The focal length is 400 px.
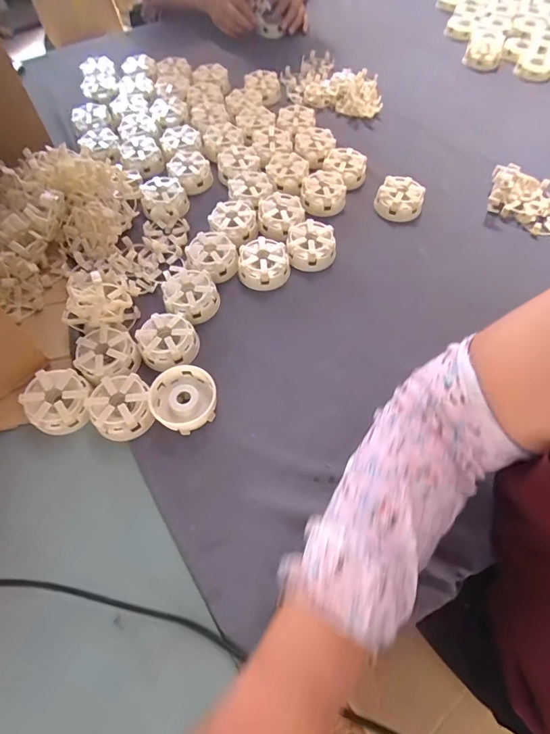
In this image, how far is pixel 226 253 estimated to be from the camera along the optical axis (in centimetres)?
51.0

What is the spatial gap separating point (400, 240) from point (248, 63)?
63.3 centimetres

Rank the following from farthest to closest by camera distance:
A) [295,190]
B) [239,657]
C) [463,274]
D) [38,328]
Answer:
[295,190] → [463,274] → [38,328] → [239,657]

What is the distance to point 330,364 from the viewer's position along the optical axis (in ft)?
1.51

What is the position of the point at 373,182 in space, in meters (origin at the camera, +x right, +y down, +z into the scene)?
(0.153, -0.288, 0.623)

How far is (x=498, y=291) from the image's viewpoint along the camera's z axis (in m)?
0.51

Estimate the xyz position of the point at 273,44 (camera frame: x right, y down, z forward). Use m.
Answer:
(-0.004, -0.695, 0.862)

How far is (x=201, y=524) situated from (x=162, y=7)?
113.2 centimetres

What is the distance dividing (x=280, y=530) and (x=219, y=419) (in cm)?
12.7

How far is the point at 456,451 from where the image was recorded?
297mm

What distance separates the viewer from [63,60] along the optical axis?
31.44 inches

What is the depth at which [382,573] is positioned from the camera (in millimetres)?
260

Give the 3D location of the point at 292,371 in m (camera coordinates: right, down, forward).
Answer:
(0.020, 0.005, 0.454)

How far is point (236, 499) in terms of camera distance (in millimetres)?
384

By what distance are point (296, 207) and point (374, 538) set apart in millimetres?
446

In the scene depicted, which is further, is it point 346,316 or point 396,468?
point 346,316

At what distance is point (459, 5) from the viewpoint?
0.91m

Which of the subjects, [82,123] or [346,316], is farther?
[82,123]

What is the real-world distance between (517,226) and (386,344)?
11.34 inches

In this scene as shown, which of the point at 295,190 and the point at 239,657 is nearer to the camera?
the point at 239,657

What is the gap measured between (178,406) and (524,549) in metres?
0.33

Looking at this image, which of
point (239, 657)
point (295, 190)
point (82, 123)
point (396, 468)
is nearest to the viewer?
point (396, 468)

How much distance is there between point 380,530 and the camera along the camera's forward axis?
27.3 cm
